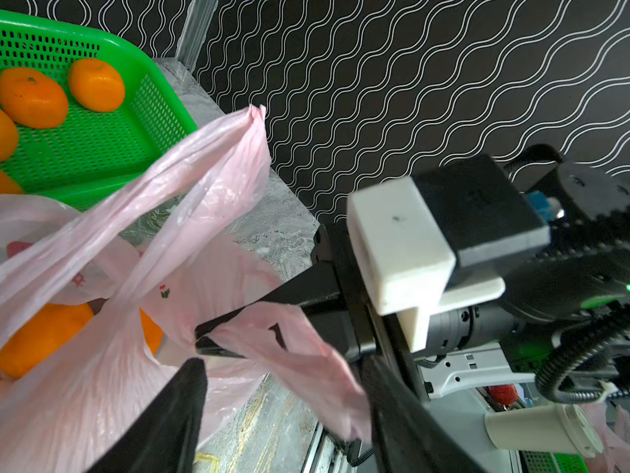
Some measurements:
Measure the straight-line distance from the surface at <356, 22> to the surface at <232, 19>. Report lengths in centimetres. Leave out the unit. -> 30.5
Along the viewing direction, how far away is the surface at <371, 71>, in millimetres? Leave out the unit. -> 537
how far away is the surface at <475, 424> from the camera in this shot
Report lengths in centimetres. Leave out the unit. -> 71.9
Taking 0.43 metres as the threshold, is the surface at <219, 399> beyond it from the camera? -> no
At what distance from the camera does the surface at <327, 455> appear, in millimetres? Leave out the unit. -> 421
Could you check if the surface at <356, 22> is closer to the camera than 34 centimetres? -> no
